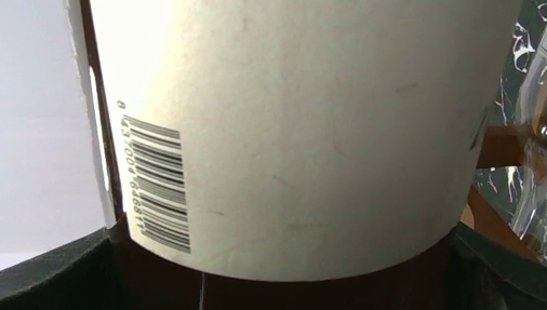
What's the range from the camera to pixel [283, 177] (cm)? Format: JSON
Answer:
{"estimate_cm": 6.8}
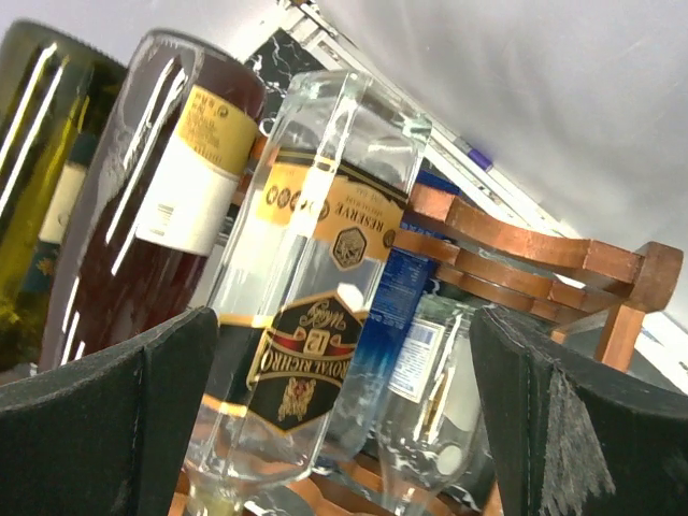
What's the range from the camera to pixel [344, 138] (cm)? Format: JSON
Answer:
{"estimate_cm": 20.3}
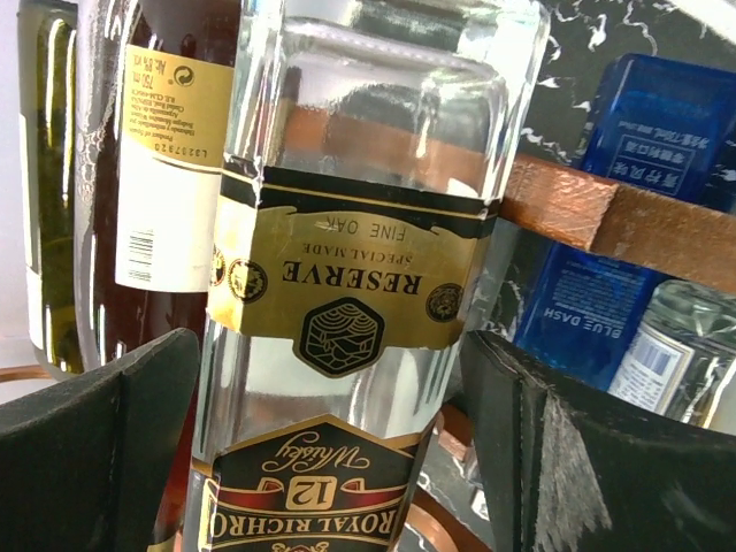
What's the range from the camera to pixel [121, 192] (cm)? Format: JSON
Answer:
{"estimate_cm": 16.6}
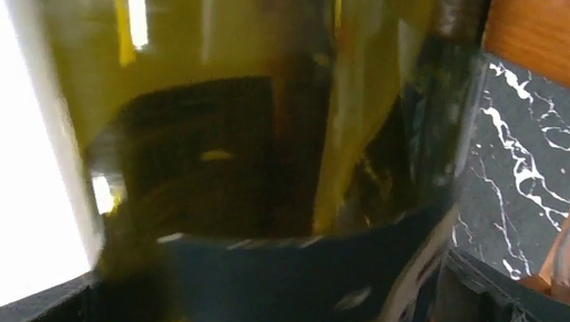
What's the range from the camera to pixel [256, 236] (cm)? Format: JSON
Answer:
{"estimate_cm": 6.8}
